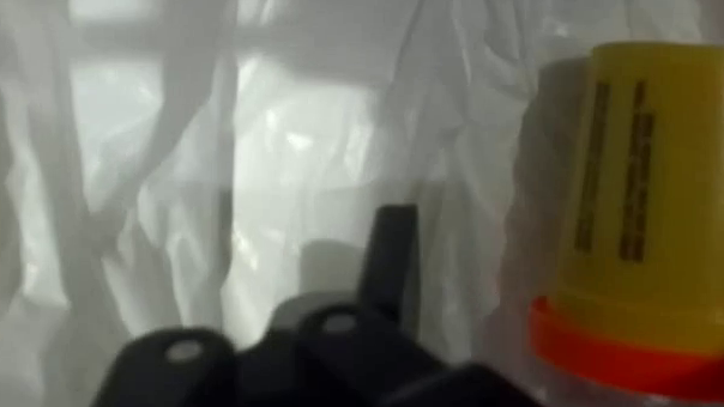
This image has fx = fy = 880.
Q1. what's the real distance the spot at pixel (707, 102) to the spot at pixel (489, 19)
A1. roughly 5 cm

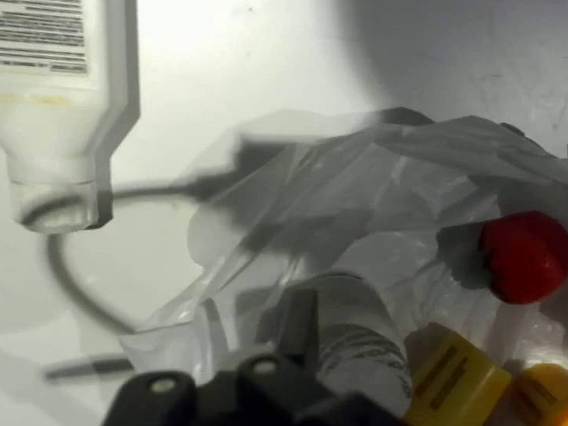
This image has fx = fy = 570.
Q2. what's the real distance the spot at pixel (224, 11) to the spot at pixel (142, 108)
A2. roughly 6 cm

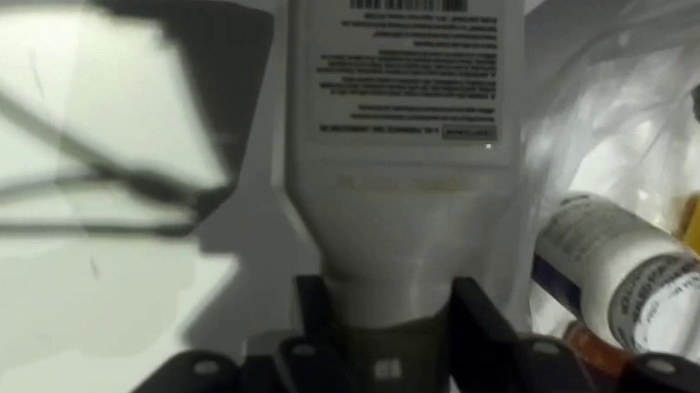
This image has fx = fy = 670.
Q3. what's the real distance the spot at pixel (160, 358) to the spot at pixel (663, 190)
A3. roughly 24 cm

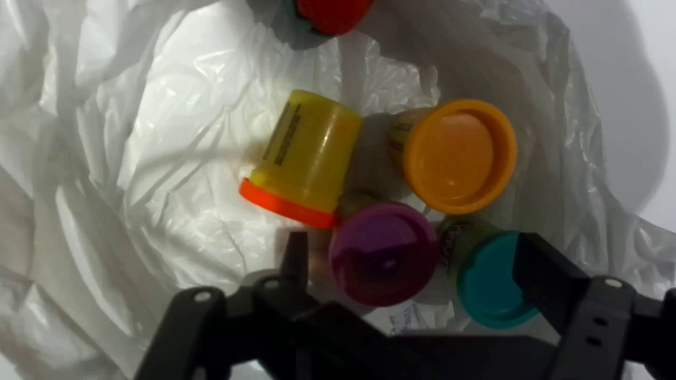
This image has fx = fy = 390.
Q4. what's the real distance the spot at pixel (38, 37) to the spot at pixel (336, 226)
A4. roughly 14 cm

